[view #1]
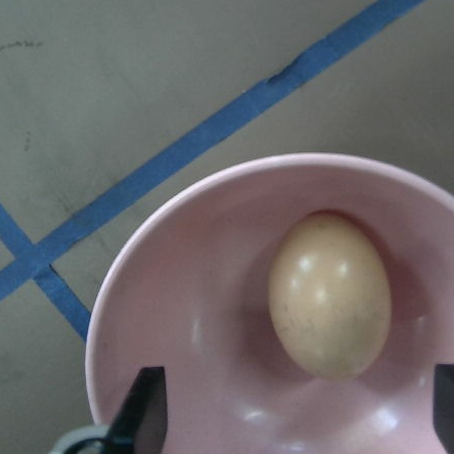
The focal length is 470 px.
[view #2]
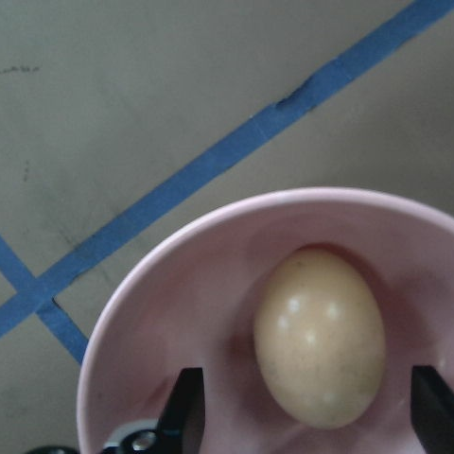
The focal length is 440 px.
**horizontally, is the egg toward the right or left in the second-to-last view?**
Right.

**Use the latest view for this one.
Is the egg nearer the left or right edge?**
Right.

